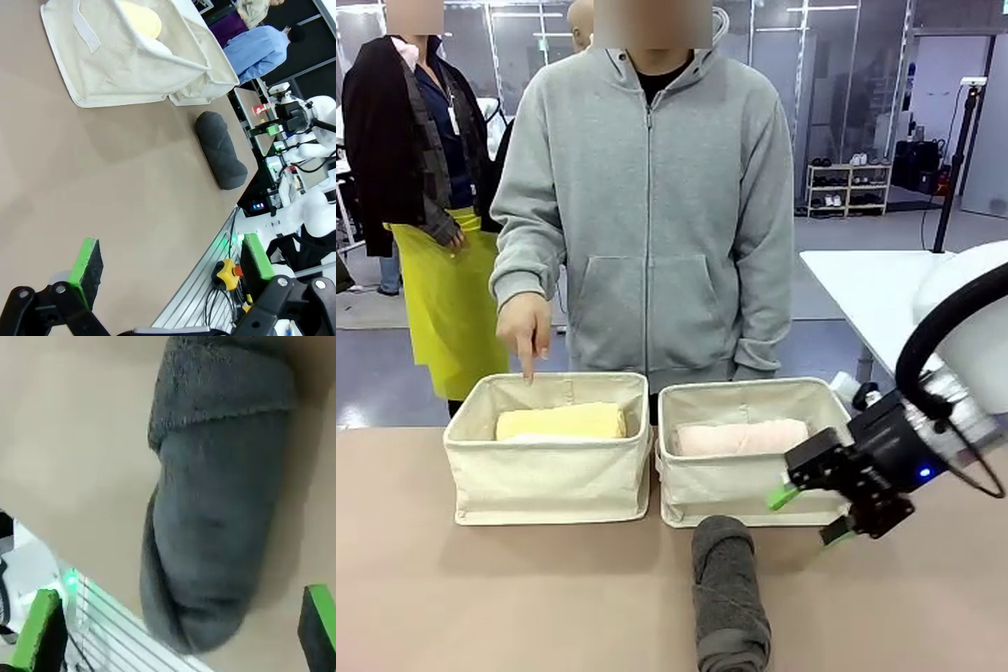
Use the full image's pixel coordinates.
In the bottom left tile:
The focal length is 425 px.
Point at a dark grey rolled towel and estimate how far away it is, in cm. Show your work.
Location: (214, 478)
Edges: (159, 472), (280, 493)
Size in pixels = √((280 − 159)² + (493 − 472)²) = 123 px
Physical size ≈ 6.7 cm
Distance = focal length × physical size ÷ size in pixels = 425 × 6.7 ÷ 123 = 23.2 cm
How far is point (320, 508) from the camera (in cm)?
25.0
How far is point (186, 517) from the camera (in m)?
0.228
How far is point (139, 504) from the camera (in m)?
0.362
